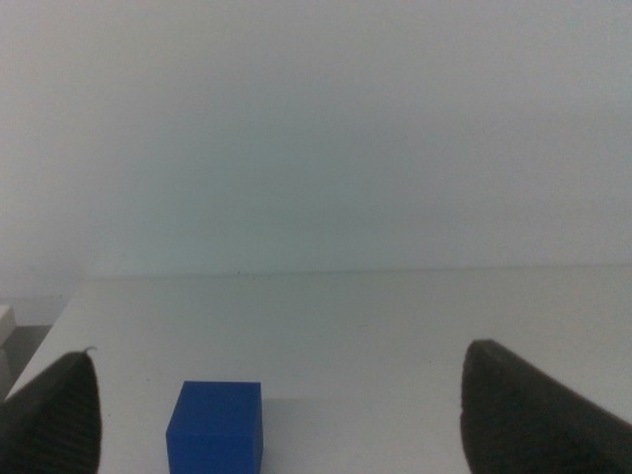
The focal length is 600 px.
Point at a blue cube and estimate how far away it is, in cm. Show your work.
Location: (215, 432)
Opposite edges: (169, 427), (261, 427)
Size in the image = 261 - 169 = 92 px
Real size ≈ 5.2 cm
Distance from the camera = focal length · real size / size in the image = 600 · 5.2 / 92 = 33.9 cm
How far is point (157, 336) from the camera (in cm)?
53.5
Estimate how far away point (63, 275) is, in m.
0.652
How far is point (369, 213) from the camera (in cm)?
61.6
